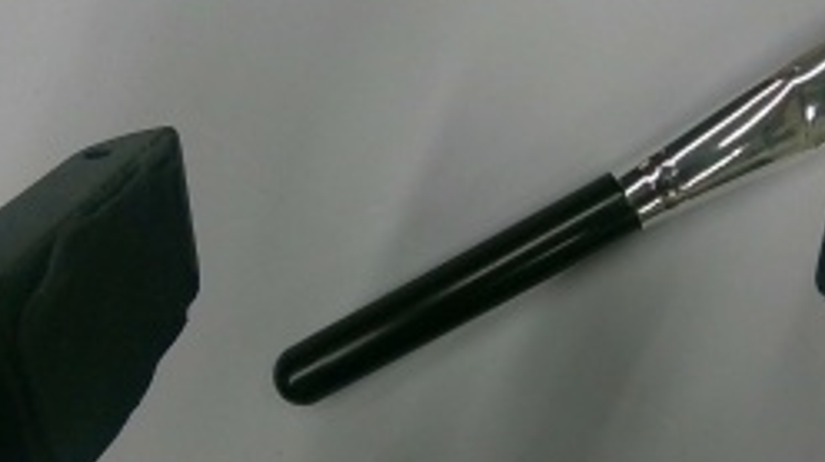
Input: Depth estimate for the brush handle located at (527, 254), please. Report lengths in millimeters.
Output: 134
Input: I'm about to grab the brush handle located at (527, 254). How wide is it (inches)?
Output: 0.5
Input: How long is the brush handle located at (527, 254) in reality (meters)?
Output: 0.076
